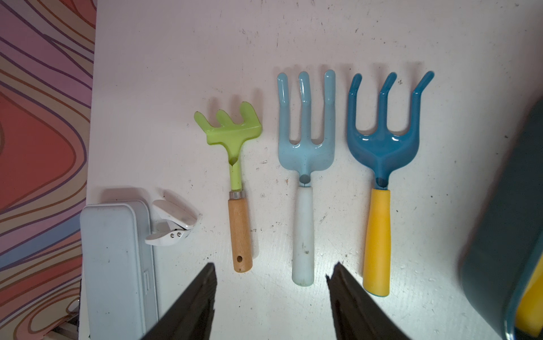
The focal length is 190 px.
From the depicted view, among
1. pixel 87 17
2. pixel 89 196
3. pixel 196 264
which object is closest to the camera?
pixel 196 264

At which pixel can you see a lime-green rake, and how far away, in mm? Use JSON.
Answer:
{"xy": [239, 229], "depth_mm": 220}

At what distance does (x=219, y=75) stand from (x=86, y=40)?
26.8 centimetres

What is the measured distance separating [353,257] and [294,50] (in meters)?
0.234

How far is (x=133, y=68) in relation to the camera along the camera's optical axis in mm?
265

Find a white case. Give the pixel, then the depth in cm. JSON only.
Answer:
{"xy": [117, 264], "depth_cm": 24.4}

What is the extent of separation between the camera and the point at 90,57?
322mm

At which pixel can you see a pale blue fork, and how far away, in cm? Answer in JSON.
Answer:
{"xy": [304, 235], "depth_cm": 20.7}

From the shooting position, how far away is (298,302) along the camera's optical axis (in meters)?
0.231

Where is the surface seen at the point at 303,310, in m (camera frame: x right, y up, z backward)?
(0.038, -0.163, -0.230)

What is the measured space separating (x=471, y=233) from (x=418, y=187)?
0.066 m

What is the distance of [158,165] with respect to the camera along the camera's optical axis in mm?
262

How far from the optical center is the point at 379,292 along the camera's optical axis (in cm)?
19.4

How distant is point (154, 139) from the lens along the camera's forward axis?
0.262 meters

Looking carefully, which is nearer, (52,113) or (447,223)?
(447,223)

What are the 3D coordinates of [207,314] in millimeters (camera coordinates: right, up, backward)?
(-28, -60, -83)

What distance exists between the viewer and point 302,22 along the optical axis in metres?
0.219

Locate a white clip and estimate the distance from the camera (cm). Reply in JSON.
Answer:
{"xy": [173, 224], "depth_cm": 23.6}

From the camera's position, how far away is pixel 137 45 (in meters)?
0.263

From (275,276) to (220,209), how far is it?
0.105 m
